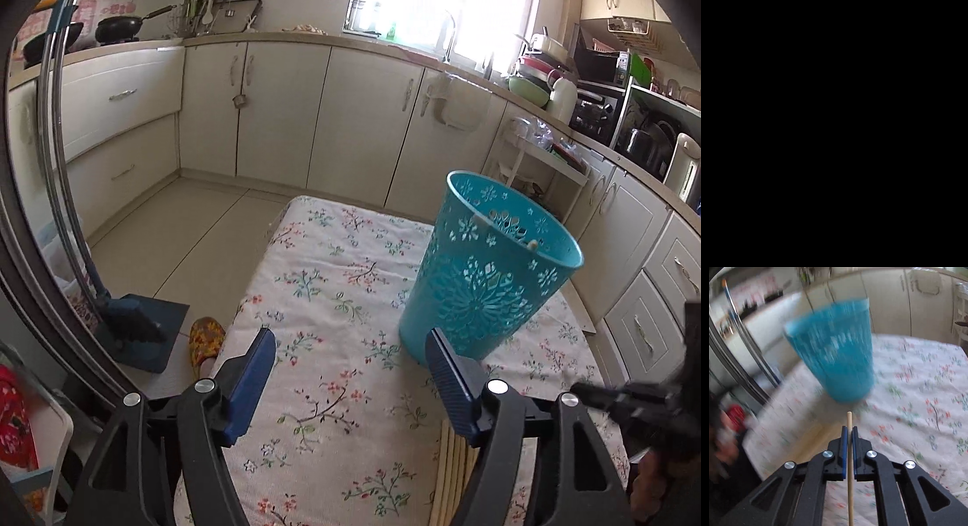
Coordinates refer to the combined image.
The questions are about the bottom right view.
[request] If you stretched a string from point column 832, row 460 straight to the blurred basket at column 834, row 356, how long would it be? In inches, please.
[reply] Roughly 4.6 inches in a straight line.
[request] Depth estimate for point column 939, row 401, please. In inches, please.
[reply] The depth is 6.3 inches.
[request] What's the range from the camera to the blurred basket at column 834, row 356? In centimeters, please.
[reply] 14.5 centimeters from the camera.
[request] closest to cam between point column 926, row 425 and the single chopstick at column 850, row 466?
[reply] That's the single chopstick at column 850, row 466.
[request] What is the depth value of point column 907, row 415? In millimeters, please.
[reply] Somewhere near 172 millimeters.
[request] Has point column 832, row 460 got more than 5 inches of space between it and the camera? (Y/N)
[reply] N
